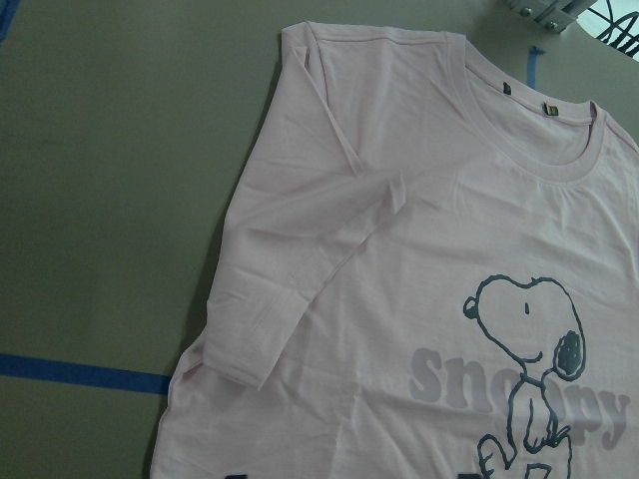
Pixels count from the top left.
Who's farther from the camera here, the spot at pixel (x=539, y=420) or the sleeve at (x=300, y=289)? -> That would be the spot at pixel (x=539, y=420).
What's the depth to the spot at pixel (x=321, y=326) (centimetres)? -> I'd say 29.0 centimetres.
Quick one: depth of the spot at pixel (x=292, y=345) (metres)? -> 0.279 metres.
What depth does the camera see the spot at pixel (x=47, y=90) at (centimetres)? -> Looks like 26.2 centimetres.
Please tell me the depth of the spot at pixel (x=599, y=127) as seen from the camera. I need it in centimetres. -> Somewhere near 45.0 centimetres.
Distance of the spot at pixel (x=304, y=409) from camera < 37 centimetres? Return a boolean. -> True
